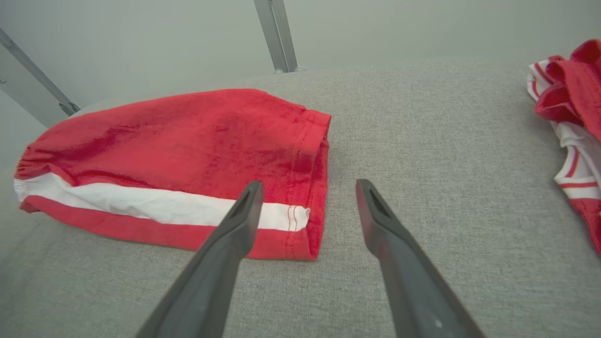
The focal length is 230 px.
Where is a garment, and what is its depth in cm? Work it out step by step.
Position in the image: (173, 154)
Edge pixels: (163, 245), (184, 94)
Span in pixels = √((184 − 163)² + (245 − 94)²) = 152 px
Real span ≈ 12.5 cm
Depth = focal length × real span ÷ span in pixels = 230 × 12.5 ÷ 152 = 18.9 cm
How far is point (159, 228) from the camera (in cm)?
18.4
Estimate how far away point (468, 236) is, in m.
0.154
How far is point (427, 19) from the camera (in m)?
0.523
